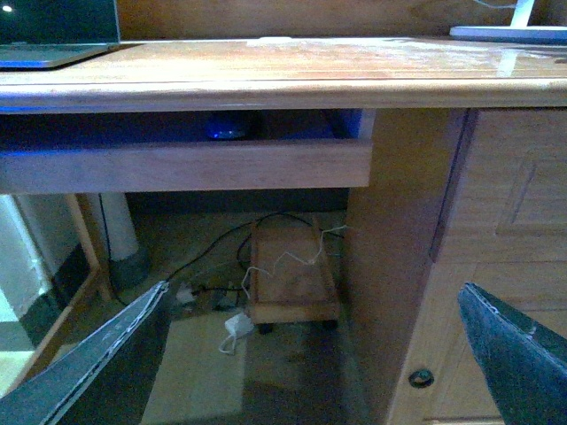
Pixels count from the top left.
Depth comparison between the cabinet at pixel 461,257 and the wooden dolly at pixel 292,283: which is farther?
The wooden dolly
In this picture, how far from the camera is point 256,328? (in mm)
1027 mm
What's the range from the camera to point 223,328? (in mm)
1031 mm
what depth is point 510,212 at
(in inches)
16.2 in
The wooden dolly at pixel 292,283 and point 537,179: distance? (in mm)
809 mm
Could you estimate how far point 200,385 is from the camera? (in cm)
88.0 cm
